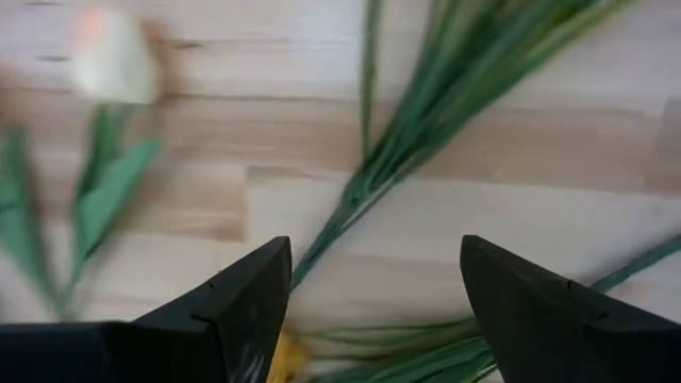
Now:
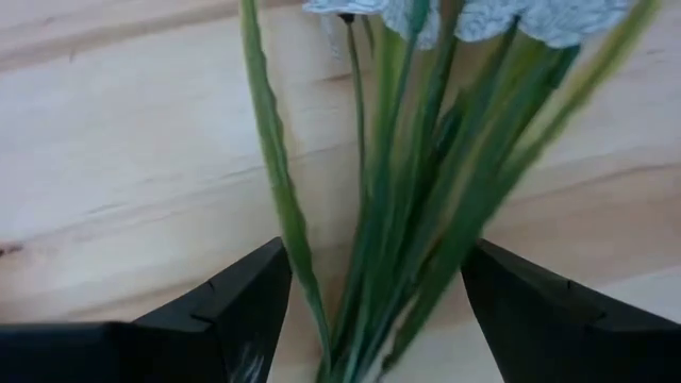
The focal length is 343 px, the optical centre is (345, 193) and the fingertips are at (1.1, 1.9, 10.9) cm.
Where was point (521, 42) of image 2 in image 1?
out of view
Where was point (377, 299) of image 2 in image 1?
[402, 135]
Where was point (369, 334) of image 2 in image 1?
[390, 157]
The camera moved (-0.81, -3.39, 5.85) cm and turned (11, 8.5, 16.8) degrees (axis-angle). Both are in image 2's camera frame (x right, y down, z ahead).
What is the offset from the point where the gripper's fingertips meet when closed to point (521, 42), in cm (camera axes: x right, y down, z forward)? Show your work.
In image 1: out of view, so can't triangulate
Depth by eye ≈ 9.5 cm
Right of the camera ≈ 5.0 cm
Down from the camera ≈ -4.3 cm
Offset = (right, down, depth) - fingertips = (5.0, -4.3, 9.5) - (1.1, 1.9, 10.9) = (3.9, -6.2, -1.4) cm
Would closing now pinch that exact spot? no
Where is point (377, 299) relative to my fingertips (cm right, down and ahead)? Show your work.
In image 1: (402, 135)
Lens distortion: small
Corrected for the turn = (402, 135) rotated by (-11, -8.5, -16.8) degrees = (342, 195)
Parallax in y = 195 - 299 = -104 px
Pixels from centre = 195 - 193 = 2 px
Depth = (focal length * move down - pixels from centre * move ahead) / parallax = (343 * (-3.39) - 2 * 5.85) / (-104) = (-1162.77 - 11.7) / (-104) = -1174.47 / (-104) = 11.3 cm
Right of the camera = (x - centre x) * depth / focal length = (377 - 345) * 11.3 / 343 = 1.1 cm
Down from the camera = (y - centre y) * depth / focal length = (299 - 193) * 11.3 / 343 = 3.5 cm
Offset = (right, down, depth) - fingertips = (1.1, 3.5, 11.3) - (1.1, 1.9, 10.9) = (0.0, 1.6, 0.4) cm
Would closing now pinch that exact spot? maybe
